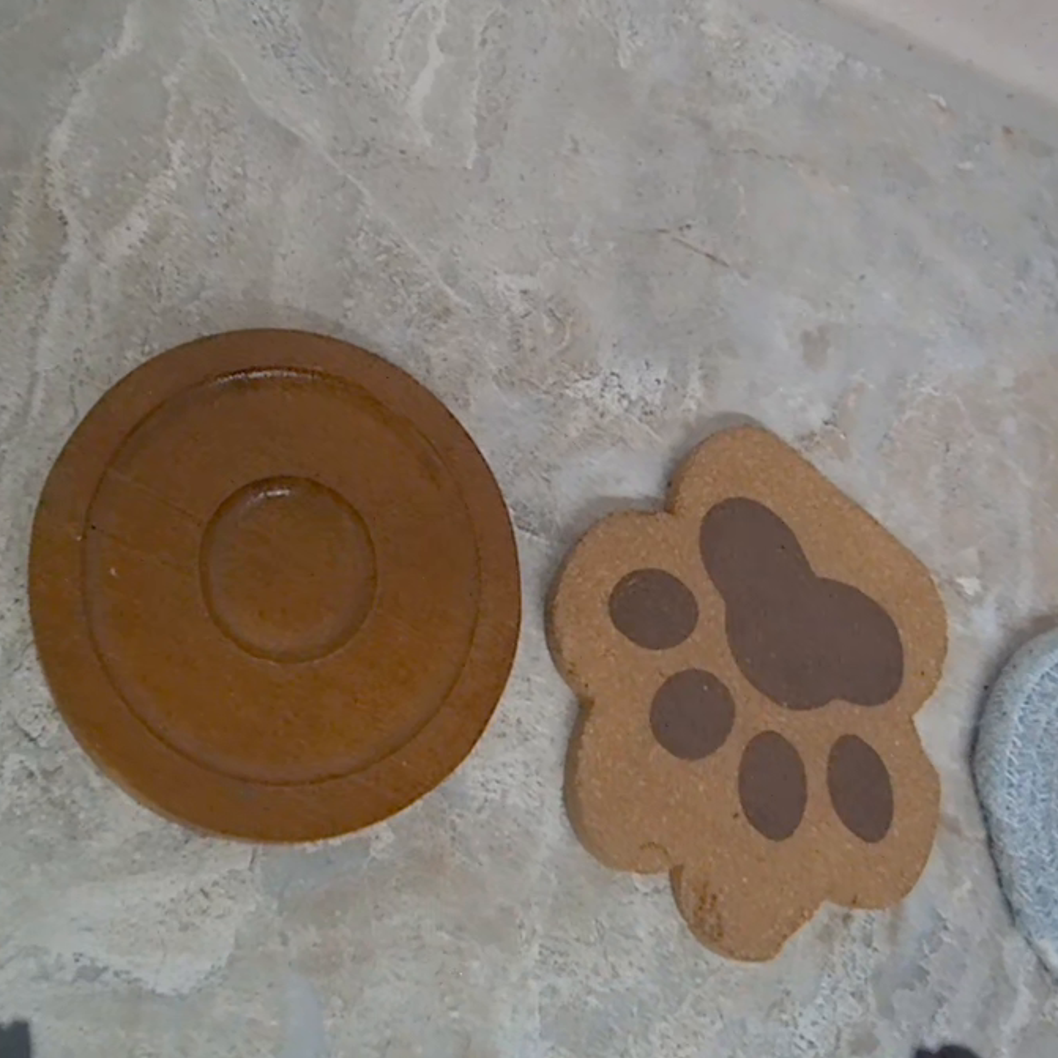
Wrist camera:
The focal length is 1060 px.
Operator: Straight-line distance, the paw-print coaster near (x=748, y=615) to the brown disc near (x=275, y=569) (m)? Digits only.
Robot: 0.124
Operator: Estimate depth: the paw-print coaster. Report lengths in m. Digits only.
Robot: 0.279
Operator: 0.3 metres wide hole, the paw-print coaster pass or not
Robot: yes
